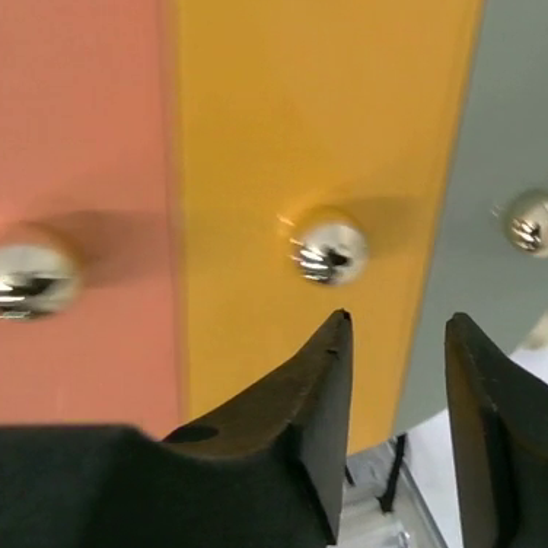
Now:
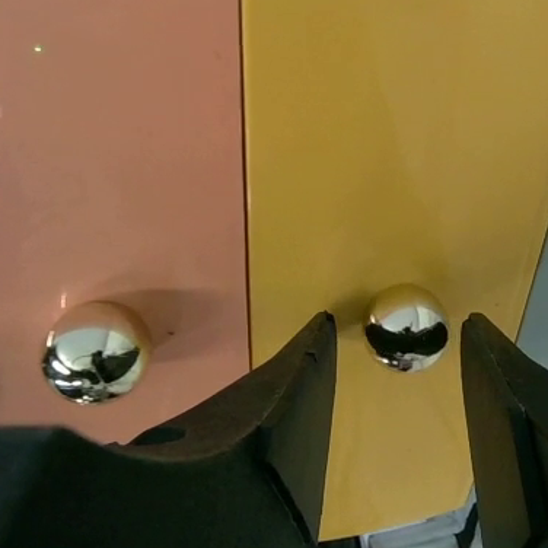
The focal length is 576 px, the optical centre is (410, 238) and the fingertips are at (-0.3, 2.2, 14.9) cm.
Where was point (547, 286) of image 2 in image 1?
[453, 215]
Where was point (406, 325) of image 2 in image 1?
[328, 240]
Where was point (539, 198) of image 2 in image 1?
[440, 143]
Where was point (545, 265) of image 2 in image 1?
[451, 197]
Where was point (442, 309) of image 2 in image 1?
[360, 229]
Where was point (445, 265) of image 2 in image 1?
[361, 191]
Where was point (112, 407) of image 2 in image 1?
[47, 325]
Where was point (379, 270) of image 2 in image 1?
[298, 194]
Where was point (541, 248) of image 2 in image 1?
[446, 181]
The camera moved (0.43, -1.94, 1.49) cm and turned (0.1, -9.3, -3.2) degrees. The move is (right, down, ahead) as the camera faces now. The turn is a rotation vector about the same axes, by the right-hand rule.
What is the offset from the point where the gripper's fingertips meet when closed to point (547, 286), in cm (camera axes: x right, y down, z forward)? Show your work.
Match in image 1: (453, 215)
Lens distortion: small
Without the rotation = (453, 215) rotated by (-0.1, 9.3, 3.2) degrees = (550, 221)
Disparity in y = 221 - 286 = -65 px
Pixels from centre = 221 - 238 = -17 px
Depth = (focal length * move down - pixels from centre * move ahead) / disparity = (576 * (-1.94) - (-17) * 1.49) / (-65) = (-1117.44 - (-25.33)) / (-65) = -1092.11 / (-65) = 16.8 cm
Right of the camera = (x - centre x) * depth / focal length = (547 - 410) * 16.8 / 576 = 4.0 cm
Down from the camera = (y - centre y) * depth / focal length = (286 - 238) * 16.8 / 576 = 1.4 cm
From the fingertips = (right, down, depth) - fingertips = (4.0, 1.4, 16.8) - (-0.3, 2.2, 14.9) = (4.3, -0.8, 1.9) cm
Between the fingers? no
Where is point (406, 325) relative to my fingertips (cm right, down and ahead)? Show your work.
Match in image 1: (328, 240)
Lens distortion: small
Without the rotation = (328, 240) rotated by (-0.1, 9.3, 3.2) degrees = (422, 239)
Disparity in y = 239 - 325 = -86 px
Pixels from centre = 239 - 238 = 1 px
Depth = (focal length * move down - pixels from centre * move ahead) / disparity = (576 * (-1.94) - 1 * 1.49) / (-86) = (-1117.44 - 1.49) / (-86) = -1118.93 / (-86) = 13.0 cm
Right of the camera = (x - centre x) * depth / focal length = (406 - 410) * 13.0 / 576 = -0.1 cm
Down from the camera = (y - centre y) * depth / focal length = (325 - 238) * 13.0 / 576 = 2.0 cm
From the fingertips = (right, down, depth) - fingertips = (-0.1, 2.0, 13.0) - (-0.3, 2.2, 14.9) = (0.2, -0.2, -1.9) cm
Between the fingers? maybe
